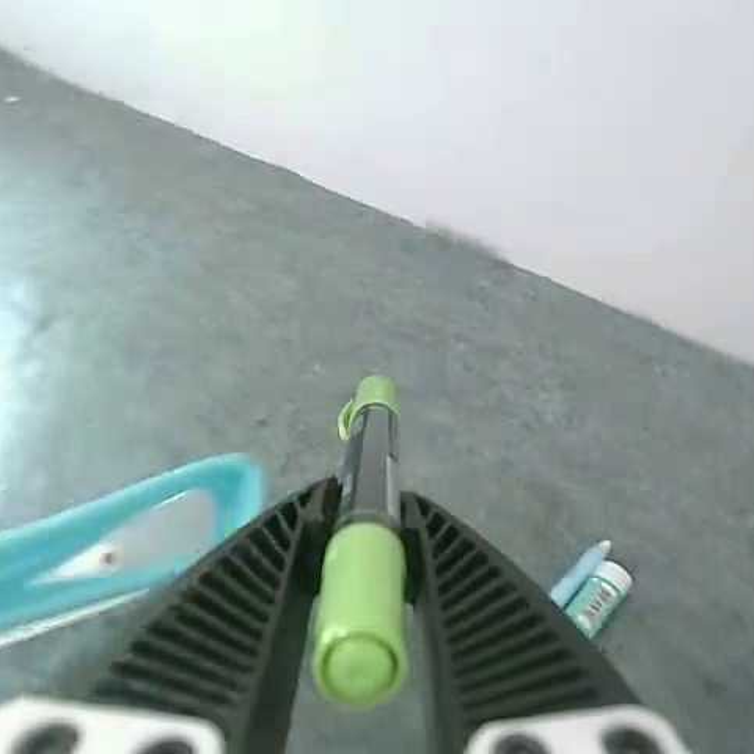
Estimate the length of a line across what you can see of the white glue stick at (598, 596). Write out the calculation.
Physical size: about 1.9 cm
Edge pixels: (584, 586), (614, 608)
Size in pixels = sqrt((614 - 584)^2 + (608 - 586)^2) = 37 px
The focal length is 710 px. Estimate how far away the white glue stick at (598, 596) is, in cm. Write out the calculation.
Distance from the camera = focal length * physical size / size in pixels = 710 * 1.9 / 37 = 36.5 cm
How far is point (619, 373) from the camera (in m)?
0.49
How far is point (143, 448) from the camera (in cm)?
42.2
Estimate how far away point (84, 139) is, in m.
0.58
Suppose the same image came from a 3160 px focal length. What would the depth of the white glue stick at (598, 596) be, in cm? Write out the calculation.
Distance from the camera = focal length * physical size / size in pixels = 3160 * 1.9 / 37 = 162.3 cm
